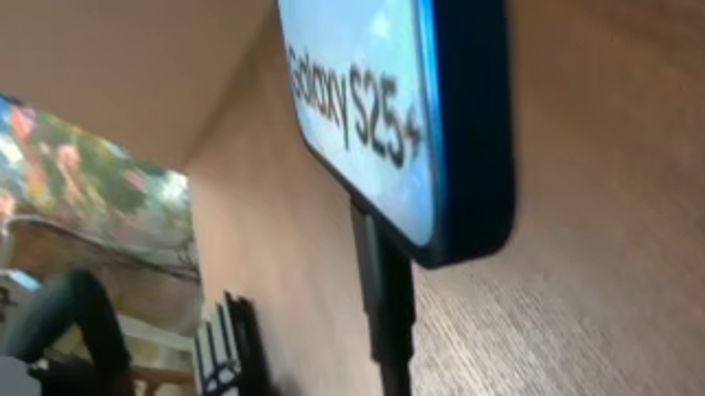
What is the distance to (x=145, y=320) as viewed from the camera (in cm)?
242.7

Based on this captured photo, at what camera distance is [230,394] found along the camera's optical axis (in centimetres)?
47.9

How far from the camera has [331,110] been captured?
0.314ft

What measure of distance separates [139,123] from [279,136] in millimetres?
261

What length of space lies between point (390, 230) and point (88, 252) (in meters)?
2.459

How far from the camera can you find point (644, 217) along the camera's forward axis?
298mm

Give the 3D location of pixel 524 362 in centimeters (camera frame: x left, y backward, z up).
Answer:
(-7.7, -31.8, -7.4)

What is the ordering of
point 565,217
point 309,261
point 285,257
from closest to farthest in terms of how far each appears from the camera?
point 565,217 < point 309,261 < point 285,257

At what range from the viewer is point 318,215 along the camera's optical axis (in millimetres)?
536

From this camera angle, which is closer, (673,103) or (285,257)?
(673,103)

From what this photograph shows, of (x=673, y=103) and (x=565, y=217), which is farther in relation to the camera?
(x=565, y=217)

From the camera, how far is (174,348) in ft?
7.808

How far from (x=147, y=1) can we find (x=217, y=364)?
1.422 feet

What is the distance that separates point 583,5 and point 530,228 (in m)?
0.125

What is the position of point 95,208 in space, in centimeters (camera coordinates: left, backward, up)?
(91.6, -250.4, -4.2)

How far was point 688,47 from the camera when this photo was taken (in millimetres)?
317

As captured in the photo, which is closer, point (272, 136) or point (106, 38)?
point (272, 136)

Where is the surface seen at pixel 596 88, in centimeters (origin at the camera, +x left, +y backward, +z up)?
(-11.7, -35.2, 5.1)

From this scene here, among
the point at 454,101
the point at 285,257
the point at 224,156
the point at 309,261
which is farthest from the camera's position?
the point at 224,156

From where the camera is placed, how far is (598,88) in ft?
1.150

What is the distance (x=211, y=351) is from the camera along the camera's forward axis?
54.8 cm

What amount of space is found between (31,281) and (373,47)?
7.740 feet

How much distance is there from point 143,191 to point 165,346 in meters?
0.563
